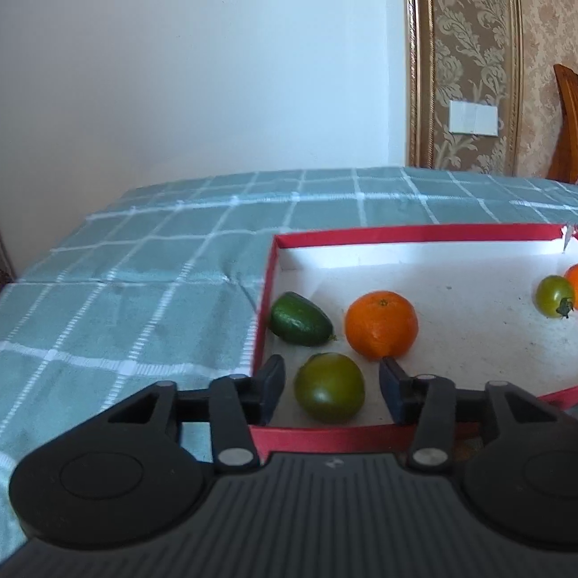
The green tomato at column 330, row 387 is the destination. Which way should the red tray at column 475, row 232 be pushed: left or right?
Left
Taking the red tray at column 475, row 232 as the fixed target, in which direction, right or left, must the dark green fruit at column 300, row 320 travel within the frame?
Right
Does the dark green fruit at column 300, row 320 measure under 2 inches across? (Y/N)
Y
